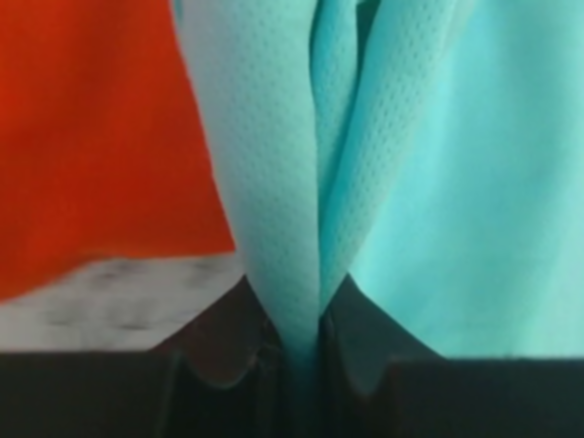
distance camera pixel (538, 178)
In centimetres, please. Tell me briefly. Roughly 21.2 cm from the viewpoint.
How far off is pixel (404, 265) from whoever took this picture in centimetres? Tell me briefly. Depth: 19.4 cm.
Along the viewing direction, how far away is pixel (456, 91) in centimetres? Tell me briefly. Roughly 19.9 cm.
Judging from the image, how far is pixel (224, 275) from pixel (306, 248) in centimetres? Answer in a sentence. That's roughly 12.3 cm.
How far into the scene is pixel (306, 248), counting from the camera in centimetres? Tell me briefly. Looks like 9.1 cm.
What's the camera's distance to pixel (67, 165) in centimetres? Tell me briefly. Around 18.6 cm.
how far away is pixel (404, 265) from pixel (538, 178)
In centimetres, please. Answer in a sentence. My estimate is 6.4 cm.
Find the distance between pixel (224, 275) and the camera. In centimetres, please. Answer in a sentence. I'd estimate 21.0 cm.
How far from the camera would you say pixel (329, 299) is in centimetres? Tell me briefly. Approximately 10.1 cm.
